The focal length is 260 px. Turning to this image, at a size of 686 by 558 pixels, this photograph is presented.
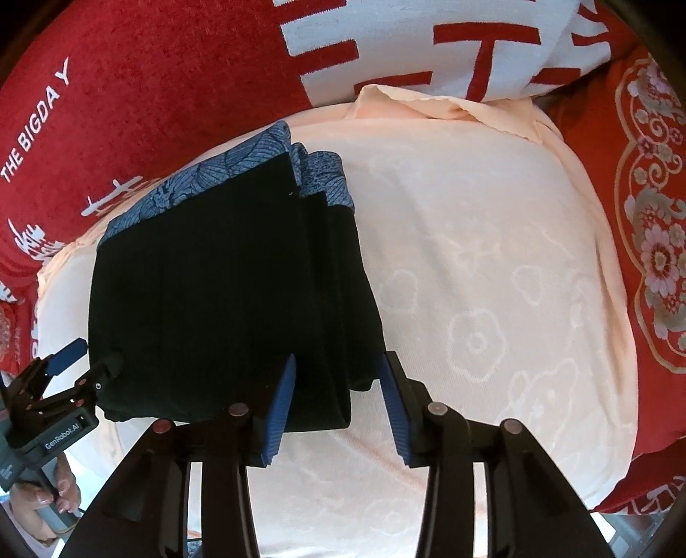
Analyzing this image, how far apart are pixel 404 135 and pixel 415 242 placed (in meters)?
0.103

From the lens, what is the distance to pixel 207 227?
0.156 m

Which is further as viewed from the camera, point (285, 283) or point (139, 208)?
point (139, 208)

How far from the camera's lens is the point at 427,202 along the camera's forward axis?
0.188 m

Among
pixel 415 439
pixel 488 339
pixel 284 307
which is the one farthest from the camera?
pixel 488 339

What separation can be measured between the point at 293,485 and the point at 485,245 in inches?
9.48

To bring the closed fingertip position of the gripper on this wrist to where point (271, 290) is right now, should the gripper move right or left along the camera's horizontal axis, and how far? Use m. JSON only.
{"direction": "left", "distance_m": 0.036}

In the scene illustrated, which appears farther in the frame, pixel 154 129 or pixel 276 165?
pixel 154 129

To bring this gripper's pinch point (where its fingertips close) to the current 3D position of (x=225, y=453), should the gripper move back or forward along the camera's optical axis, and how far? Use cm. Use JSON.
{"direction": "back", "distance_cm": 7.3}

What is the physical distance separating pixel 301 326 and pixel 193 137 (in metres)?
0.226

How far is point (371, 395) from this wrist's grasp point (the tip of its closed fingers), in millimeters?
59

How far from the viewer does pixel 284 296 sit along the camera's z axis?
0.140 m

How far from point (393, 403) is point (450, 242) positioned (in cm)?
13.2

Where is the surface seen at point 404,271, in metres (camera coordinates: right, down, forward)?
(0.048, -0.014, 0.183)

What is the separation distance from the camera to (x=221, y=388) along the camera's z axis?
13.8 centimetres

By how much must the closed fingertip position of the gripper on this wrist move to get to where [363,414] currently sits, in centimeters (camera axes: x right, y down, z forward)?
(1.8, 4.9, 4.1)

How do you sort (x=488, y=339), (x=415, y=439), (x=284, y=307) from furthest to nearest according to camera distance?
1. (x=488, y=339)
2. (x=284, y=307)
3. (x=415, y=439)

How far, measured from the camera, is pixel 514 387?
14.9 centimetres

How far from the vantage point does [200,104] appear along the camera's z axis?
0.170 m

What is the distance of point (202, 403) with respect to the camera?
140mm

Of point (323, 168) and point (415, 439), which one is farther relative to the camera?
point (323, 168)

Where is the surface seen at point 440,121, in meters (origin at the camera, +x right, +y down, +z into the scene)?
(0.097, -0.157, 0.195)

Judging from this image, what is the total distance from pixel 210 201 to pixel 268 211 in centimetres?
4.8

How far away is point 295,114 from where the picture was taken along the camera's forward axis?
0.213 m

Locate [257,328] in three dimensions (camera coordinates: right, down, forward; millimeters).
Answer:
(-43, 20, 140)

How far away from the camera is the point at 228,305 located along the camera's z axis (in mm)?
145

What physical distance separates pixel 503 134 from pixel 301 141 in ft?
0.651
